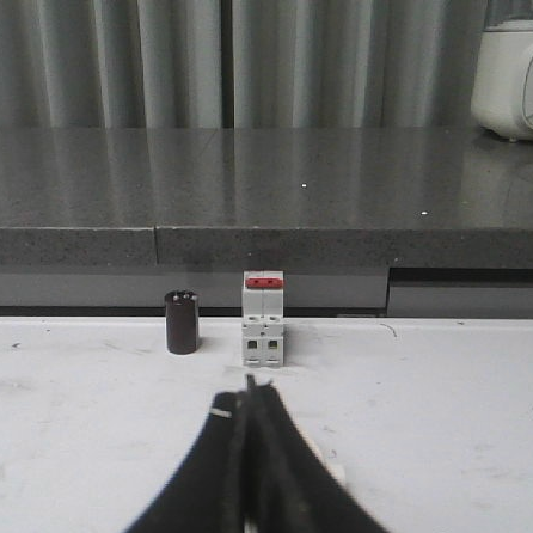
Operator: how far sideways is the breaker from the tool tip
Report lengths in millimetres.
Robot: My estimate is 16 mm to the right.
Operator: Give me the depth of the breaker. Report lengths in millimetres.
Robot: Looks like 498 mm.
